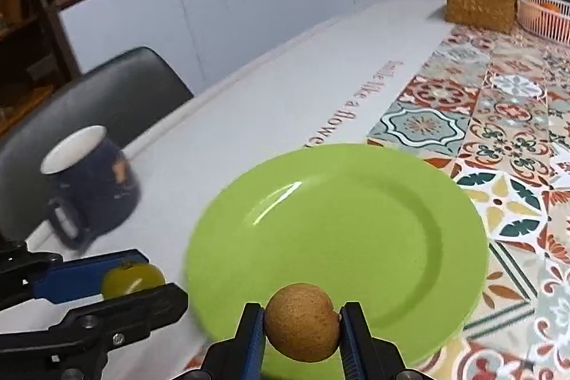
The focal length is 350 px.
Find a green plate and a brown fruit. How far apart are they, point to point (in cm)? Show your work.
Green plate: pixel (368, 223), depth ≈ 27.4 cm
Brown fruit: pixel (301, 318), depth ≈ 10.3 cm
Gap across the image ≈ 5.8 cm
Depth gap = 27.4 - 10.3 = 17.1 cm
Straight-line distance = √(gap across the image² + depth gap²) = √(5.8² + 17.1²) = 18.1 cm
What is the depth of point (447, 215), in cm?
25.3
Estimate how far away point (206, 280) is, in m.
0.243
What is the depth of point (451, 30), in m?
0.627
